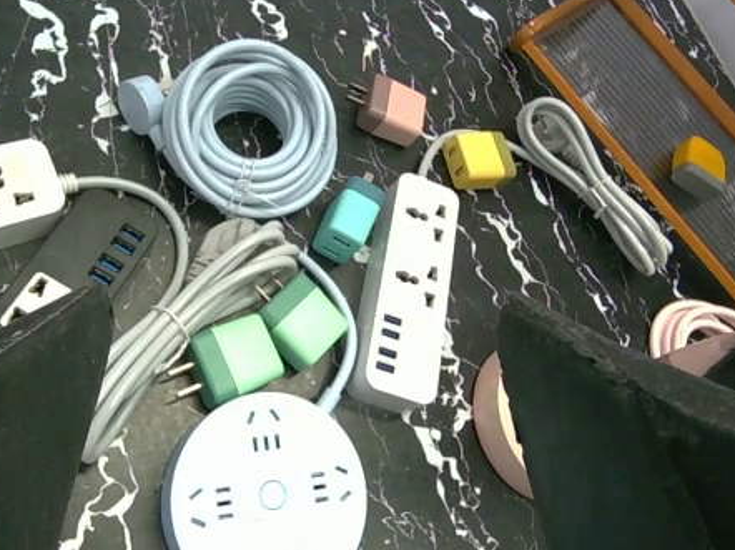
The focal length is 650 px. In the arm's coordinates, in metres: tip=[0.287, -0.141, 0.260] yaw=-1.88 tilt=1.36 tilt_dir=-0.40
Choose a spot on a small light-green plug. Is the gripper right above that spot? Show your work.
Small light-green plug: pixel (233, 354)
Going straight down, the gripper lands at: (141, 448)
Error right in the picture ~ 0.041 m
Error up in the picture ~ 0.049 m
Picture right, in the arm's axes = (cos(yaw), sin(yaw)) = (cos(-1.88), sin(-1.88)) = (-0.304, -0.953)
Picture up, in the arm's axes = (-sin(yaw), cos(yaw)) = (0.953, -0.304)
Move = error right * picture right + error up * picture up = 0.041 * (-0.304, -0.953) + 0.049 * (0.953, -0.304) = (0.034, -0.054) m
Target = tip + move = (0.287, -0.141) + (0.034, -0.054) = (0.321, -0.195) m
Length of the move = sqrt(0.034**2 + (-0.054)**2) = 0.064 m
Lined up (within 0.02 m)? 0.064 >= 0.02, so no
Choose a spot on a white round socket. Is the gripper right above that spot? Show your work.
White round socket: pixel (263, 491)
Going straight down, the gripper lands at: (141, 448)
Error right in the picture ~ 0.060 m
Error up in the picture ~ -0.022 m
Picture right, in the arm's axes = (cos(yaw), sin(yaw)) = (cos(-1.88), sin(-1.88)) = (-0.304, -0.953)
Picture up, in the arm's axes = (-sin(yaw), cos(yaw)) = (0.953, -0.304)
Move = error right * picture right + error up * picture up = 0.060 * (-0.304, -0.953) + (-0.022) * (0.953, -0.304) = (-0.039, -0.050) m
Target = tip + move = (0.287, -0.141) + (-0.039, -0.050) = (0.248, -0.191) m
Length of the move = sqrt((-0.039)**2 + (-0.050)**2) = 0.063 m
Lined up (within 0.02 m)? 0.063 >= 0.02, so no
